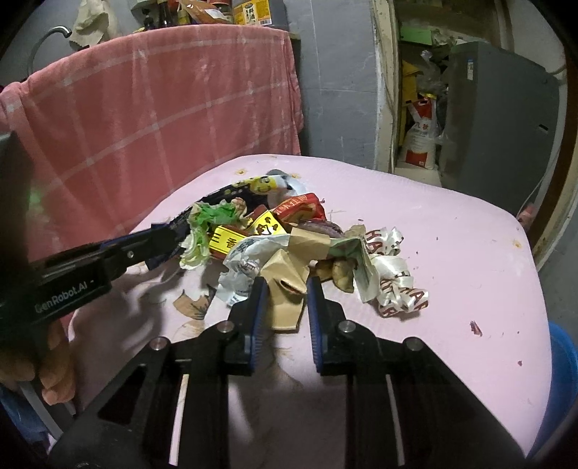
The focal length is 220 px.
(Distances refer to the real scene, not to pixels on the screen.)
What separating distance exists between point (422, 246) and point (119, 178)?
34.3cm

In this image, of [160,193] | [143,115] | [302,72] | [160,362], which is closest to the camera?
[160,362]

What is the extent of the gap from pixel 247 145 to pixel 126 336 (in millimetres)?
384

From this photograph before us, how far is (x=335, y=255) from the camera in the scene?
0.139m

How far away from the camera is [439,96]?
3.208 ft

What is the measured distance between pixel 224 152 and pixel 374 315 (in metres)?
0.351

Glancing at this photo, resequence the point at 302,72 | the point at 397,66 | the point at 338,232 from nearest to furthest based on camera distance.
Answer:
the point at 338,232
the point at 397,66
the point at 302,72

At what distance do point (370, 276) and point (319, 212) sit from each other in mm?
71

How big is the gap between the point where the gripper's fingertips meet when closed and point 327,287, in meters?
0.033

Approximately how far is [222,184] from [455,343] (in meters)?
0.284

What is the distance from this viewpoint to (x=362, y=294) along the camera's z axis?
0.136 metres

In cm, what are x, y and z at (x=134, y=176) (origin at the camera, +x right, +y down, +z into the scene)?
(-20.0, -6.9, 23.9)

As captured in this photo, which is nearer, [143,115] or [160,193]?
[143,115]

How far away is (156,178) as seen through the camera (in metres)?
0.271

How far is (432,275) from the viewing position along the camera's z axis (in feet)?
0.453

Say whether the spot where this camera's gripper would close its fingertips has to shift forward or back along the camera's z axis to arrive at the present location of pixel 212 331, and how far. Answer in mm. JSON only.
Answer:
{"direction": "back", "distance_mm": 54}

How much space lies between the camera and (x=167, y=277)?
16.1 centimetres

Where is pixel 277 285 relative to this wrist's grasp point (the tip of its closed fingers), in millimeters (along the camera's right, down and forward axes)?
(-5, -4, -5)

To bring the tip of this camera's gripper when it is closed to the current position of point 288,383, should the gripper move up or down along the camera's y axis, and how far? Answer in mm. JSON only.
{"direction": "down", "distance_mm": 43}

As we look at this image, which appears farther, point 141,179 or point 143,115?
point 141,179

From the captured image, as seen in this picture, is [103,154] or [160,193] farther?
[160,193]

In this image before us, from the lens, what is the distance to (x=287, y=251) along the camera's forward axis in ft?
0.438

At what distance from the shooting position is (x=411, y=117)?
1.134 metres

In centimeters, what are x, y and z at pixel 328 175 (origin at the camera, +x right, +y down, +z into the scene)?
(5.3, -6.7, 26.6)

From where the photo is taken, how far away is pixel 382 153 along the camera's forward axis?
572 millimetres

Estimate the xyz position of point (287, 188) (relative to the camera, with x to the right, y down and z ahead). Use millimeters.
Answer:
(2, -35, 190)

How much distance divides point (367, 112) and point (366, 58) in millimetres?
157
